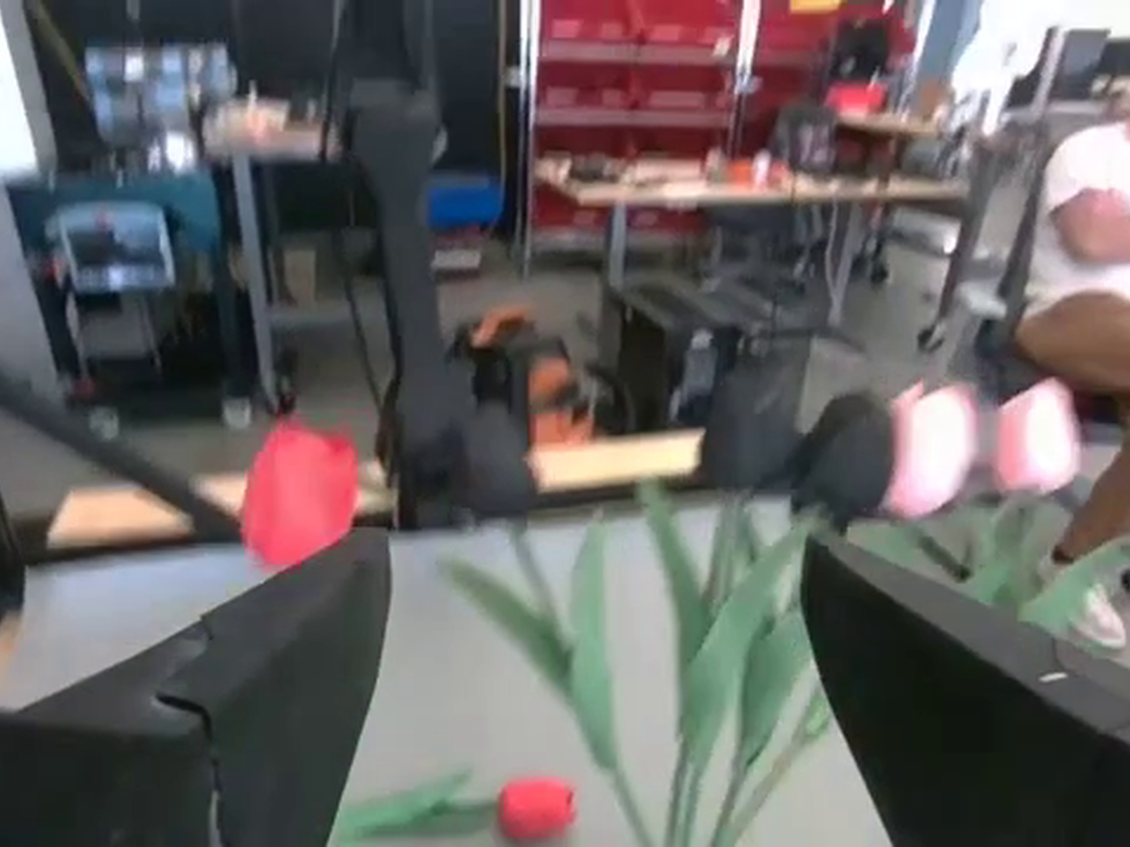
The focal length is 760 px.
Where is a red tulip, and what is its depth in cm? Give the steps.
Pixel: (535, 803)
Edges: (497, 810), (573, 810)
Apparent span = 573 - 497 = 76 px
Real span ~ 4.5 cm
Distance = focal length * real span / apparent span = 760 * 4.5 / 76 = 45.0 cm
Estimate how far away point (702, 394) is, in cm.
237.3
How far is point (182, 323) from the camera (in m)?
2.760
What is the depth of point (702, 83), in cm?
409.7
